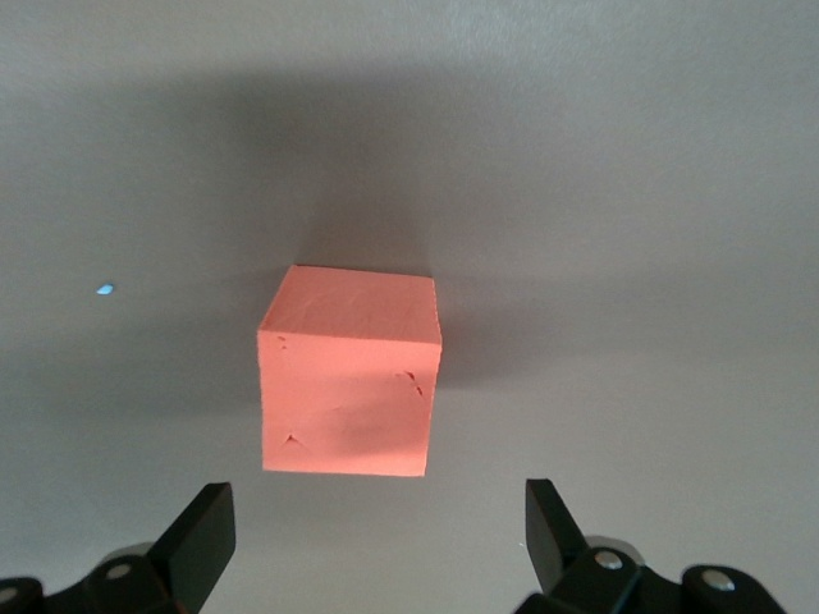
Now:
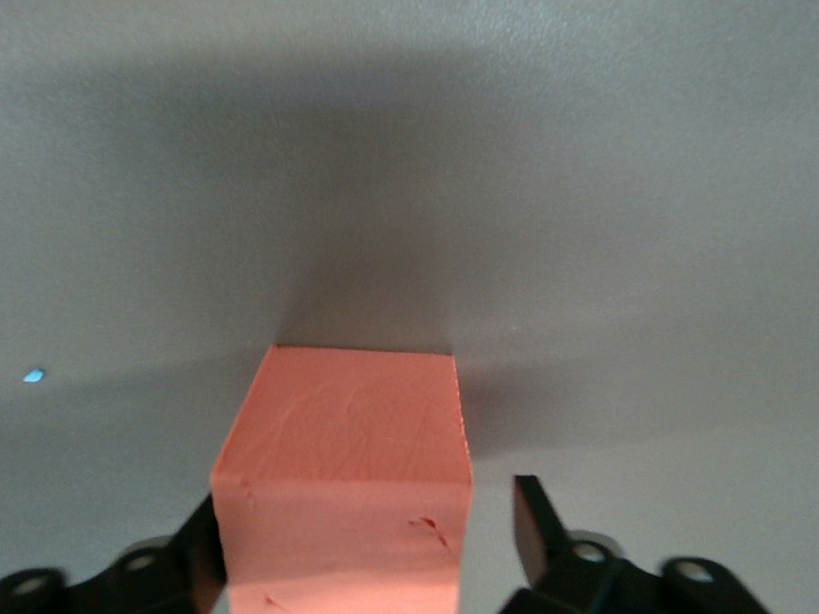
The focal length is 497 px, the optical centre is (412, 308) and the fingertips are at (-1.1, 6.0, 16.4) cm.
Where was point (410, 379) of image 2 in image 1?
[399, 289]
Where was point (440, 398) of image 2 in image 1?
[421, 300]
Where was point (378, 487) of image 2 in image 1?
[376, 345]
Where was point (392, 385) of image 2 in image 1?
[385, 294]
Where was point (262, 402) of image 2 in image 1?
[290, 297]
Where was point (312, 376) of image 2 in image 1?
[326, 283]
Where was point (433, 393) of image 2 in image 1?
[416, 297]
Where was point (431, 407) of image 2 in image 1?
[414, 305]
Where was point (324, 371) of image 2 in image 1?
[334, 281]
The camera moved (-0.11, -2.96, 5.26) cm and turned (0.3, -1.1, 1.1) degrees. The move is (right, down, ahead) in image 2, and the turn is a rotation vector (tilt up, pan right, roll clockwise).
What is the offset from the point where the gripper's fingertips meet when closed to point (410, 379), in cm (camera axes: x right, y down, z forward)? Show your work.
Same point in image 1: (399, 289)
Lens distortion: small
Corrected for the turn = (399, 289) rotated by (-0.3, 1.1, -1.1) degrees = (408, 292)
Parallax in y = 292 - 379 = -87 px
Pixels from centre = 292 - 308 = -16 px
Depth = (focal length · move down - pixels from centre · move ahead) / parallax = (497 · (-2.96) - (-16) · 5.26) / (-87) = (-1471.12 - (-84.16)) / (-87) = -1386.96 / (-87) = 15.9 cm
Right of the camera = (x - centre x) · depth / focal length = (410 - 412) · 15.9 / 497 = -0.1 cm
Down from the camera = (y - centre y) · depth / focal length = (379 - 308) · 15.9 / 497 = 2.3 cm
Offset = (right, down, depth) - fingertips = (-0.1, 2.3, 15.9) - (-1.1, 6.0, 16.4) = (1.0, -3.7, -0.5) cm
Is that point where the fingertips would close? no
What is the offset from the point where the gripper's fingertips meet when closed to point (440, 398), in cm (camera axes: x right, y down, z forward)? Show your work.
Same point in image 1: (421, 300)
Lens distortion: small
Corrected for the turn = (421, 300) rotated by (-0.3, 1.1, -1.1) degrees = (430, 302)
Parallax in y = 302 - 398 = -96 px
Pixels from centre = 302 - 308 = -6 px
Depth = (focal length · move down - pixels from centre · move ahead) / parallax = (497 · (-2.96) - (-6) · 5.26) / (-96) = (-1471.12 - (-31.56)) / (-96) = -1439.56 / (-96) = 15.0 cm
Right of the camera = (x - centre x) · depth / focal length = (440 - 412) · 15.0 / 497 = 0.8 cm
Down from the camera = (y - centre y) · depth / focal length = (398 - 308) · 15.0 / 497 = 2.7 cm
Offset = (right, down, depth) - fingertips = (0.8, 2.7, 15.0) - (-1.1, 6.0, 16.4) = (1.9, -3.3, -1.4) cm
Is that point where the fingertips would close? no
